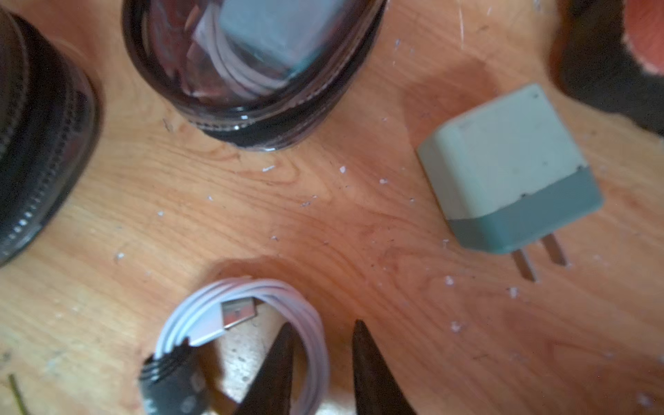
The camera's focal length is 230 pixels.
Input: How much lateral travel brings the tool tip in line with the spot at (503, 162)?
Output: Close to 2.7 inches to the right.
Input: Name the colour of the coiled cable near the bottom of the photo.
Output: White
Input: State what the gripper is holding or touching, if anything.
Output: The gripper doesn't appear to be holding anything, as its dark fingertips are open near the coiled cable.
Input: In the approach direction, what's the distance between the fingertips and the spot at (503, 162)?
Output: 1.0 inches ahead.
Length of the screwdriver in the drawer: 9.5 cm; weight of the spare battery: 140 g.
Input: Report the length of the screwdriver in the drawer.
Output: The screwdriver in the drawer is 9.5 cm long.
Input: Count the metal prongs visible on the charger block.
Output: Two
